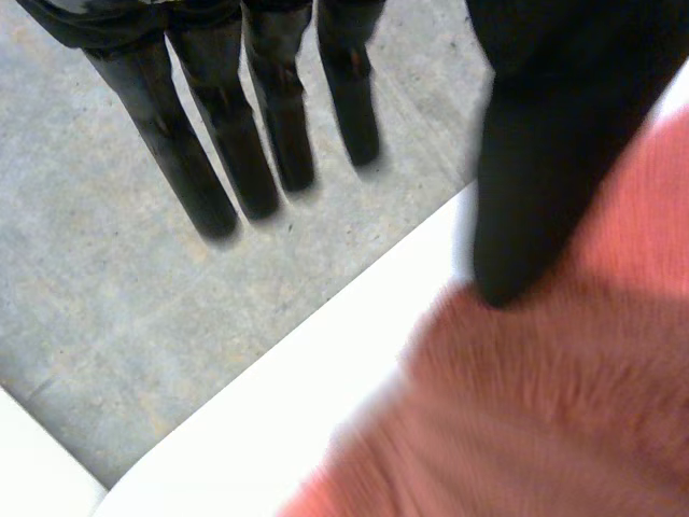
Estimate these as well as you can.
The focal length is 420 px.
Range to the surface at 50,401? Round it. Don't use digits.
nineteen inches
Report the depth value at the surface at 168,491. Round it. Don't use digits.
thirteen inches
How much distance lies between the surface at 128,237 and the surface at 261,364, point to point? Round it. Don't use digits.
eight inches
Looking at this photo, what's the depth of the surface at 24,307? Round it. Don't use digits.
eighteen inches
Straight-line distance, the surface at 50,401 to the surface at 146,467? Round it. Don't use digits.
six inches
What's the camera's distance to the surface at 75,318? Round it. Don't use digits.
nineteen inches
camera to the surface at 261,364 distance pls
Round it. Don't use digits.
nineteen inches
